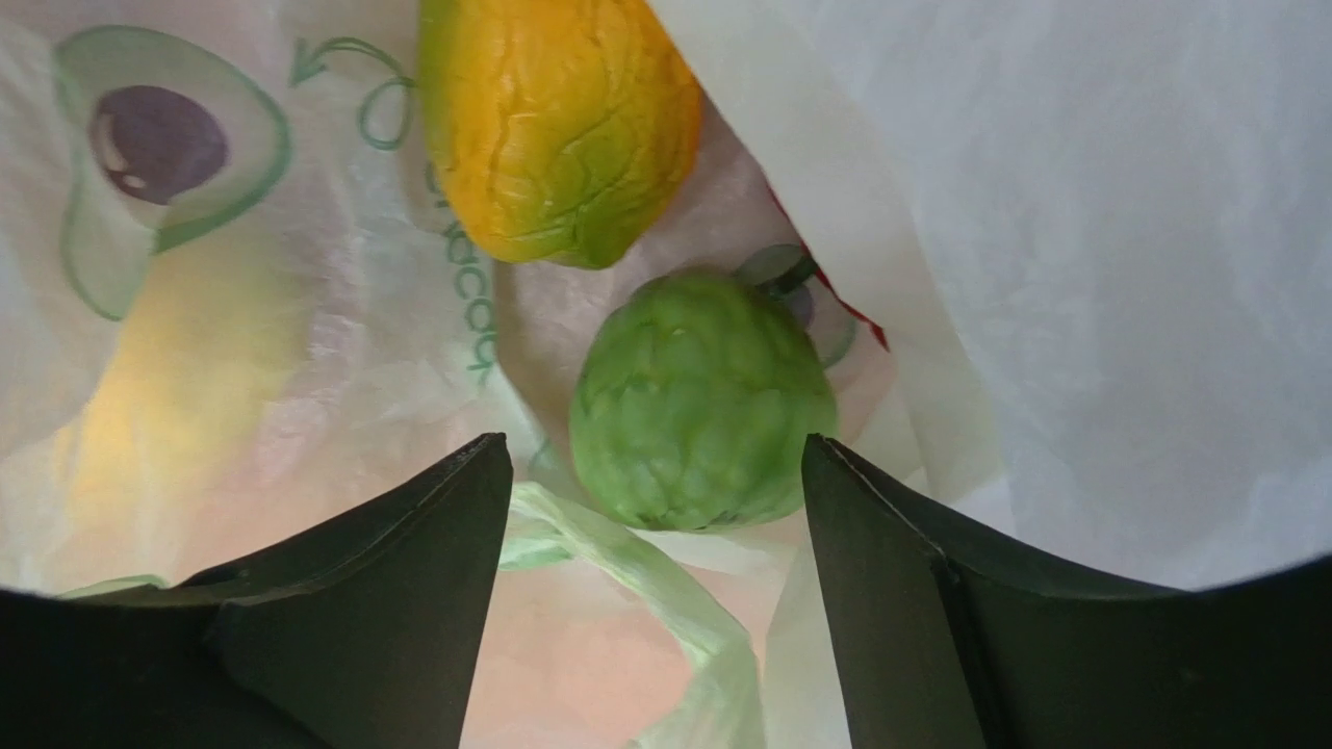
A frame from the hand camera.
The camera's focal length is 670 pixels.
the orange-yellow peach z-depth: 12.5 centimeters.
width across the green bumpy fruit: 6.6 centimeters.
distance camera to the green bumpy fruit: 15.0 centimeters.
